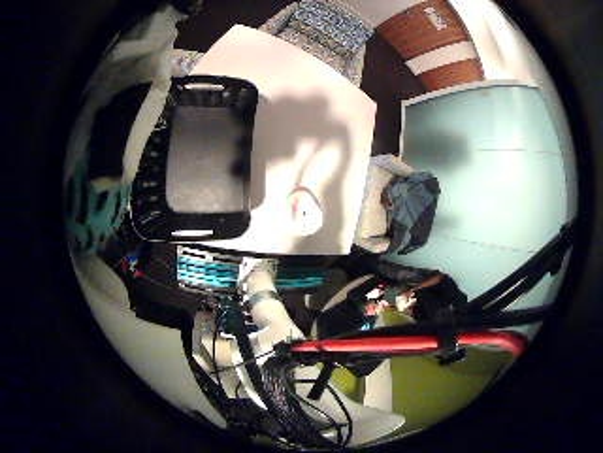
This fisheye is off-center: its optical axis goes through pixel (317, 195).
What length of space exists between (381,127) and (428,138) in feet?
2.64

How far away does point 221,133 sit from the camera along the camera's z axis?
33.5 centimetres

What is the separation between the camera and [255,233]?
406 millimetres

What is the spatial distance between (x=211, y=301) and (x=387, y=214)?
151.2 cm

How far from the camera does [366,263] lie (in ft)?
5.23

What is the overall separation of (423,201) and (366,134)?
1.03 m

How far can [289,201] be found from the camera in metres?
0.42

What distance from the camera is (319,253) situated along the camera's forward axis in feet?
1.76

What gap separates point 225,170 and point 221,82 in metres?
0.23

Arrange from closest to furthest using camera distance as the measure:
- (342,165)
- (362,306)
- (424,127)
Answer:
(342,165) < (362,306) < (424,127)

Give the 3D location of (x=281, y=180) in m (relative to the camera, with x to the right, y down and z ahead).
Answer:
(-0.124, -0.035, 0.445)

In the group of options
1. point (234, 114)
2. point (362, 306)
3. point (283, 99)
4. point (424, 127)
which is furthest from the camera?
point (424, 127)

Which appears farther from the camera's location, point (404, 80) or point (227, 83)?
point (404, 80)

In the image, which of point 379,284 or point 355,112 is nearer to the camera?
point 355,112

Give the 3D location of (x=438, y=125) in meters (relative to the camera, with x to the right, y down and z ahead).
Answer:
(1.869, -1.040, 1.678)

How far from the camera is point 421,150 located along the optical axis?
1.92 m

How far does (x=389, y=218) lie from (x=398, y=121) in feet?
6.78

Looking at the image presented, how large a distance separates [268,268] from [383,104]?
273.7 cm

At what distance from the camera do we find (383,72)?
2.19m

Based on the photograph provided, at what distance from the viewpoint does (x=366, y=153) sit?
64.8 cm

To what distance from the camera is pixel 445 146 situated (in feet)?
5.07

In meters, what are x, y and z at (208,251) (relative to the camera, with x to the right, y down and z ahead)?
(-0.370, 0.200, 0.363)

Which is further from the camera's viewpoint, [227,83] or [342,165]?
[342,165]
